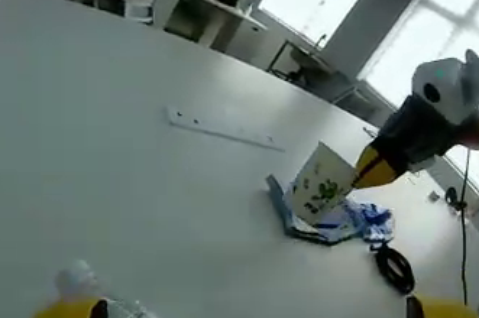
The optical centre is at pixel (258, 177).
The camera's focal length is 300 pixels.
Where is the paper cup located with respect to the camera? Answer as x, y, z in centimeters, with axes x forward, y right, z down.
33.4, 7.2, 1.9
pos of the white power strip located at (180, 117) relative to cam, x forward, y right, z down, in centimeters
53.5, -14.1, -9.3
